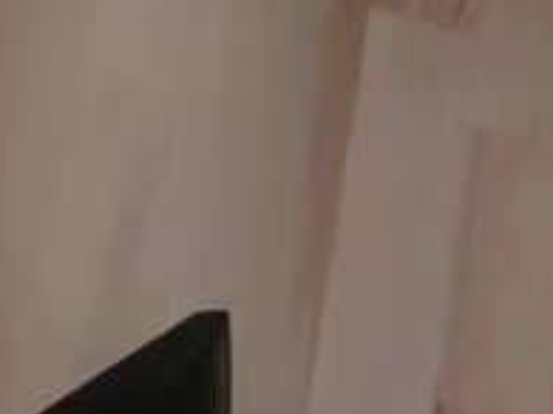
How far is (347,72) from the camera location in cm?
32.2

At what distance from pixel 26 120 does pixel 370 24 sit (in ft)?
0.403

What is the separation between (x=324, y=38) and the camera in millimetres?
321

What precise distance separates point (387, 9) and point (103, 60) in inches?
4.06

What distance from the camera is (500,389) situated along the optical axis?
1.064 feet

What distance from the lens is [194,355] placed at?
0.301 feet

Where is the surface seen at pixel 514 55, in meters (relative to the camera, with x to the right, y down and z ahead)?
(0.091, -0.058, 0.344)

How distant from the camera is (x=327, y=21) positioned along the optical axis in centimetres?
32.2

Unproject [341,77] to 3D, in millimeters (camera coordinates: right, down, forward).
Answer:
(24, -45, 321)

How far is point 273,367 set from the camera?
0.301 meters

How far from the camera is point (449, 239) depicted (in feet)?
1.070

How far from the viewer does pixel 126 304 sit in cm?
29.0

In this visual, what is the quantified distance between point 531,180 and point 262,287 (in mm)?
113

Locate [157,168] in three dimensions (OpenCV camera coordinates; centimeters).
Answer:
(-3.7, -1.2, 29.8)

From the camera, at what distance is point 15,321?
0.280 meters
